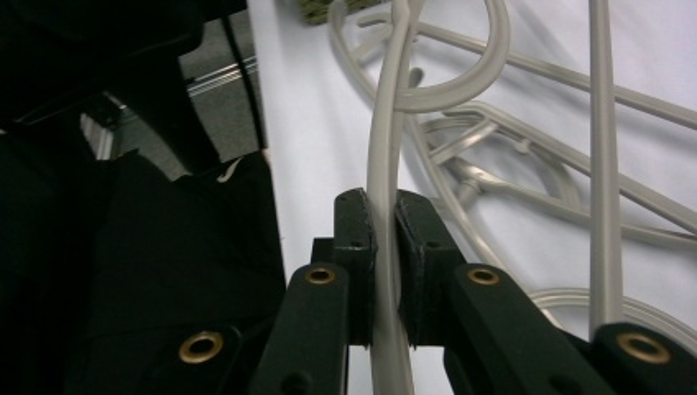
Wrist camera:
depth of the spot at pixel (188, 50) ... 0.38 m
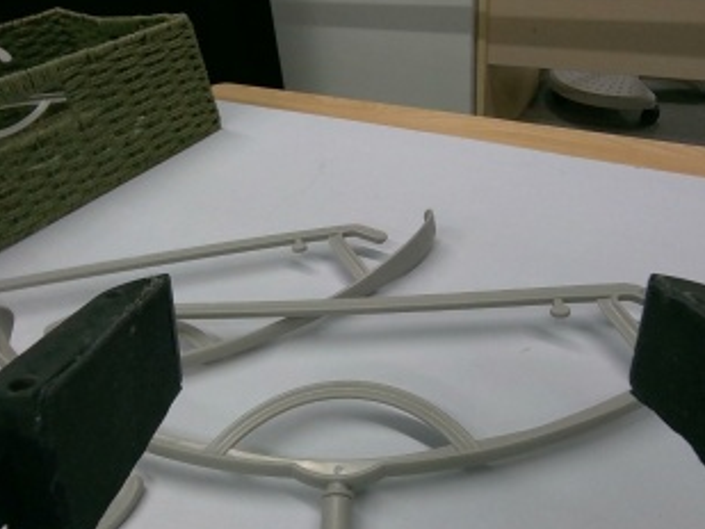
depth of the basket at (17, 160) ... 0.40 m
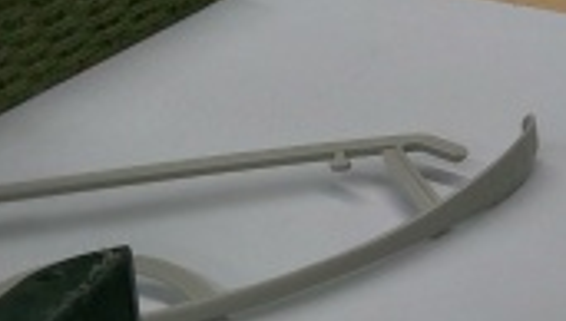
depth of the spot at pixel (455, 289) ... 0.28 m
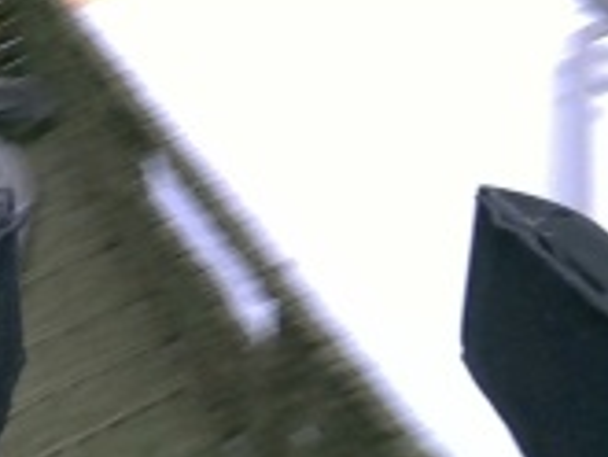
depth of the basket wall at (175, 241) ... 0.26 m
